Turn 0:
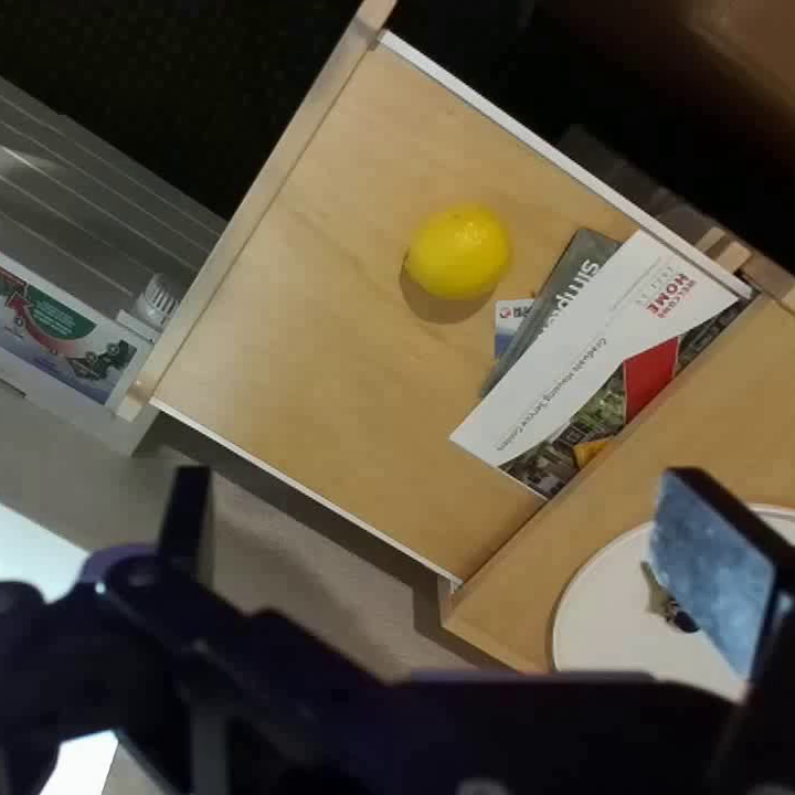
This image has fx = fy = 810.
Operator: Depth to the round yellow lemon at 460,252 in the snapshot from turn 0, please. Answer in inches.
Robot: 22.4 inches
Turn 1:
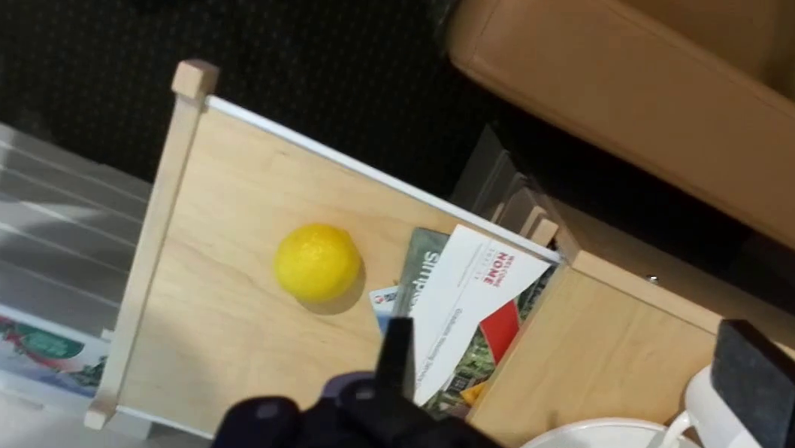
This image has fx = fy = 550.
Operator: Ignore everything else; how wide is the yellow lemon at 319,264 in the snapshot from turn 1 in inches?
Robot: 2.8 inches
